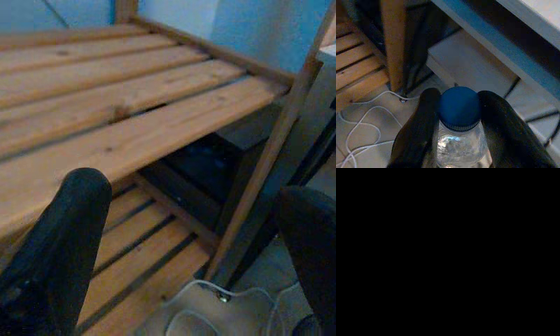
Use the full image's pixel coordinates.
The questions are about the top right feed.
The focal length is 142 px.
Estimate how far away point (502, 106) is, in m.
0.07
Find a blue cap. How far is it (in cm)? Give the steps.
Location: (459, 106)
Opposite edges: (459, 86), (459, 131)
Size in the image = 131 - 86 = 45 px
Real size ≈ 2.8 cm
Distance from the camera = focal length * real size / size in the image = 142 * 2.8 / 45 = 8.8 cm
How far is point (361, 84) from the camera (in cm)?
56.8
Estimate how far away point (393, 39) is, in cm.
39.9
